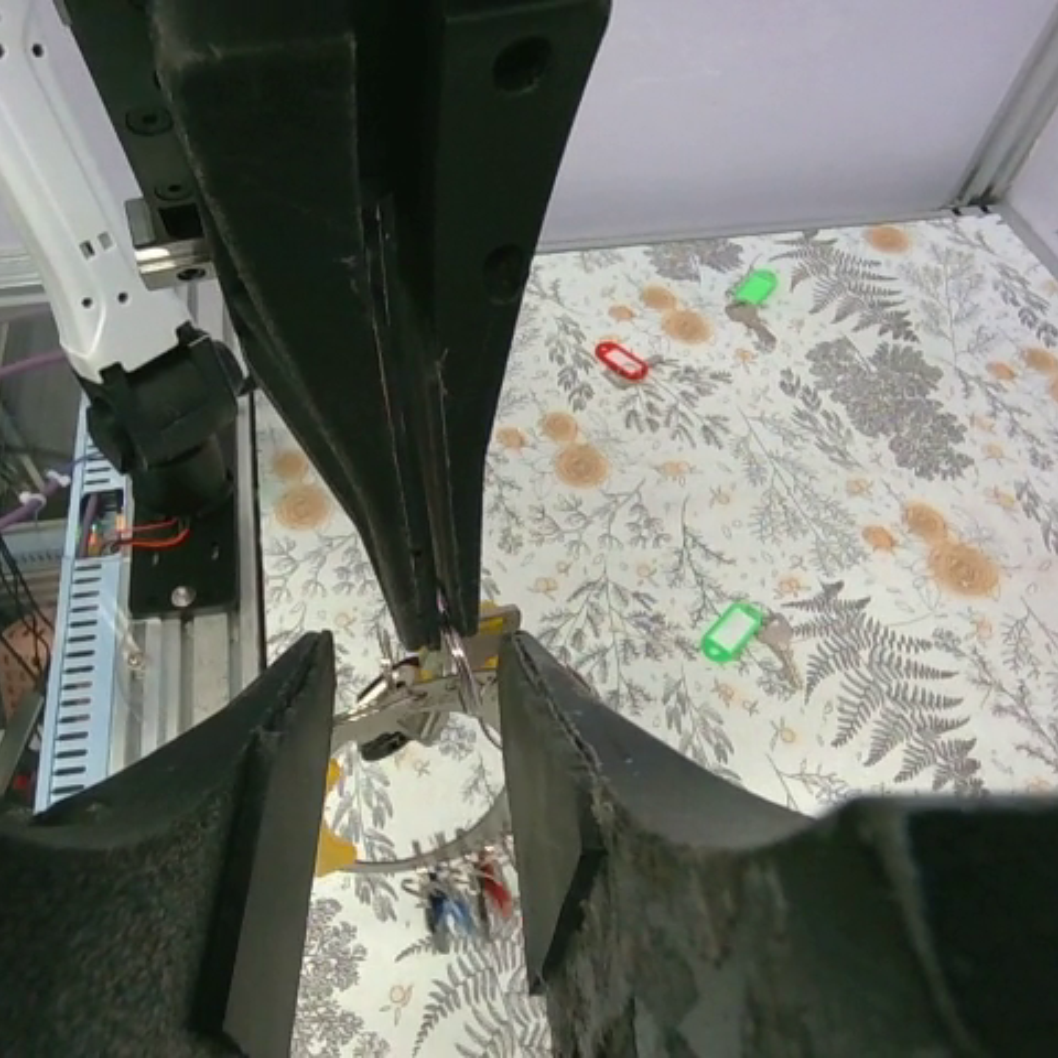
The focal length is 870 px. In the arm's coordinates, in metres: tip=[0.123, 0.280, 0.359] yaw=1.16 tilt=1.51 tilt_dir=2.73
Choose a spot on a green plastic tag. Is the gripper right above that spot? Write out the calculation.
Green plastic tag: pixel (726, 640)
Spot straight below the gripper: (430, 989)
Offset right in the picture ≈ 0.188 m
Offset up in the picture ≈ 0.197 m
Picture right, in the arm's axes = (cos(yaw), sin(yaw)) = (cos(1.16), sin(1.16)) = (0.399, 0.917)
Picture up, in the arm's axes = (-sin(yaw), cos(yaw)) = (-0.917, 0.399)
Move = offset right * picture right + offset up * picture up = 0.188 * (0.399, 0.917) + 0.197 * (-0.917, 0.399) = (-0.106, 0.251) m
Target = tip + move = (0.123, 0.280) + (-0.106, 0.251) = (0.017, 0.531) m
Distance to move = sqrt((-0.106)^2 + 0.251^2) = 0.272 m
Lined up (within 0.02 m)? 0.272 >= 0.02, so no
